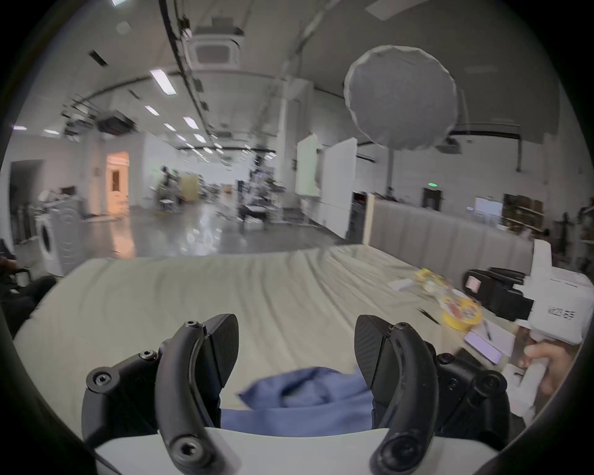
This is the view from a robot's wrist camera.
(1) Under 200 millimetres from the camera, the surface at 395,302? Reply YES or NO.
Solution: NO.
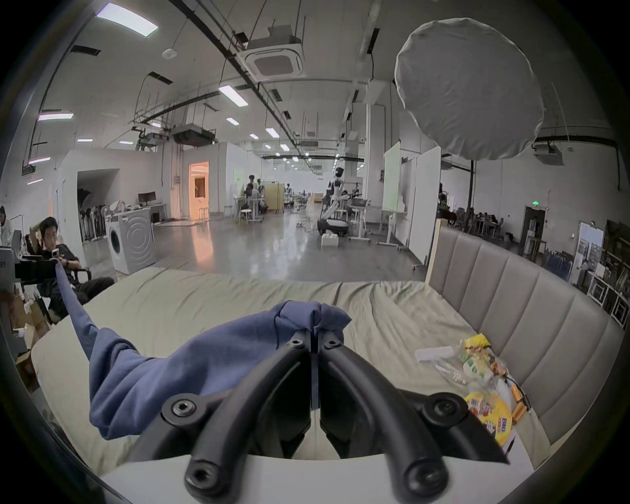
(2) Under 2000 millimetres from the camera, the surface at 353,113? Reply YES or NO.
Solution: NO.
